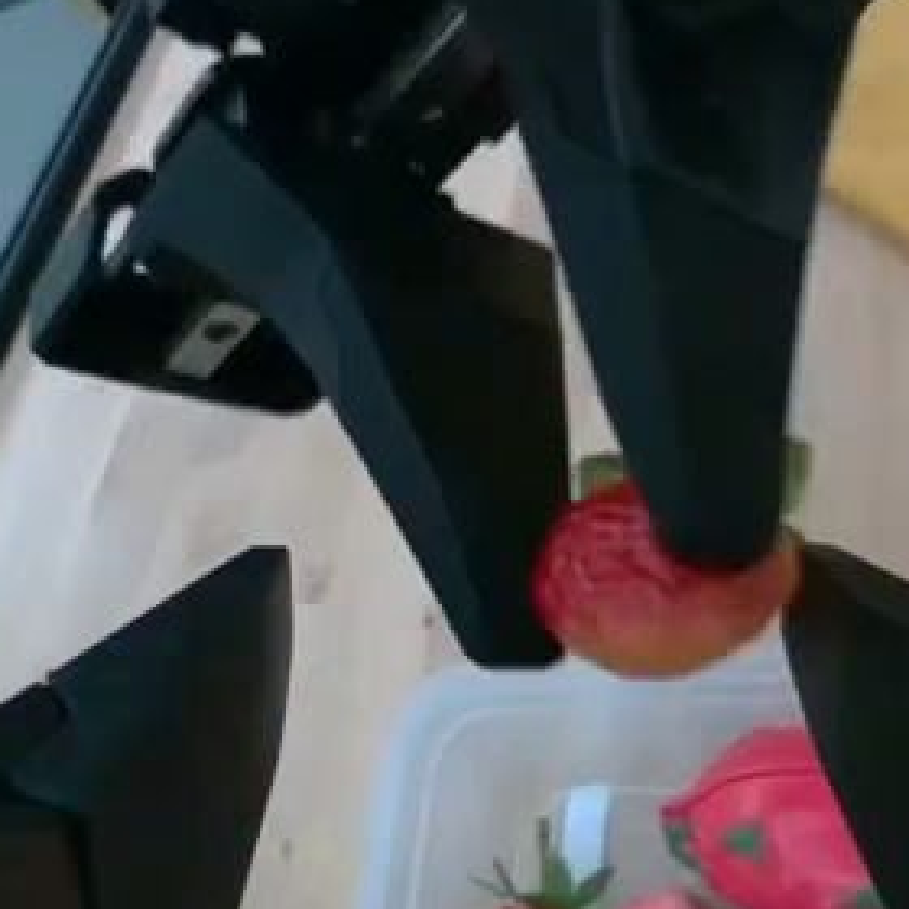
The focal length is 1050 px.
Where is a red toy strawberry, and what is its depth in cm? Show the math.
Position in the image: (663, 579)
Opposite edges: (546, 537), (761, 628)
Size in pixels = sqrt((761 - 546)^2 + (628 - 537)^2) = 233 px
True size: about 2.2 cm
Depth = focal length * true size / size in pixels = 1050 * 2.2 / 233 = 9.9 cm
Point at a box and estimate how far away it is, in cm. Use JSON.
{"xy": [706, 865], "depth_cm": 23.8}
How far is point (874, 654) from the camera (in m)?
0.09
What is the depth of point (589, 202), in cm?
9.7
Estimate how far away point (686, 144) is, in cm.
10.0
